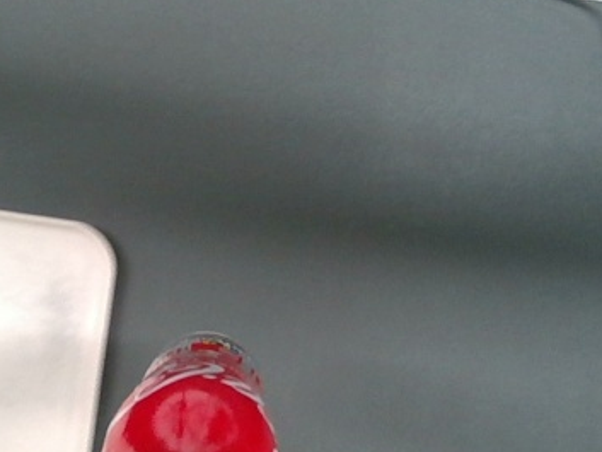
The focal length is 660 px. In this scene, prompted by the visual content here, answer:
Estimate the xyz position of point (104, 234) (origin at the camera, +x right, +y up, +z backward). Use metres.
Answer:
(-0.143, -0.006, -0.468)

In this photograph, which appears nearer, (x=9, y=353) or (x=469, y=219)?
(x=9, y=353)

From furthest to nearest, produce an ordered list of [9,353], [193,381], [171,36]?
[171,36]
[9,353]
[193,381]

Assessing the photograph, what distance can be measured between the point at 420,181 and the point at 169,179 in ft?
0.61

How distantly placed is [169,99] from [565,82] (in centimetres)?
29.4

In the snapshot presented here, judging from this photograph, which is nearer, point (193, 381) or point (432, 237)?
point (193, 381)

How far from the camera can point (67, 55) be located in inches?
18.51

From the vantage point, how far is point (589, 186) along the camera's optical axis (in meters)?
0.53

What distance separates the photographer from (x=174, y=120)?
1.575ft

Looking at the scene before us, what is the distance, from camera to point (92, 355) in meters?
0.46

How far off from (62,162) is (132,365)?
0.516 ft

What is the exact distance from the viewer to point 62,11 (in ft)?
1.55

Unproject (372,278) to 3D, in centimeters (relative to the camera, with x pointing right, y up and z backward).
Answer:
(5.1, -4.0, -49.7)

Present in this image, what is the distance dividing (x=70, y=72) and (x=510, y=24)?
326 mm

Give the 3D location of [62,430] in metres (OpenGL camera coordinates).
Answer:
(-0.174, -0.150, -0.454)

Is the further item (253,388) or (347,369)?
(347,369)

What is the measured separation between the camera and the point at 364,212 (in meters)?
0.50

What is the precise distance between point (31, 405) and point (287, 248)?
0.725 ft

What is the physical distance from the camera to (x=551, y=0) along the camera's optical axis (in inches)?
20.74

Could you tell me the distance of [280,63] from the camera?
49.4 cm

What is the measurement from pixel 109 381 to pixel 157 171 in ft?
0.52

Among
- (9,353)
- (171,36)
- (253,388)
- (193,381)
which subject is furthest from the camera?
(171,36)

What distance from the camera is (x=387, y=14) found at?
1.665ft
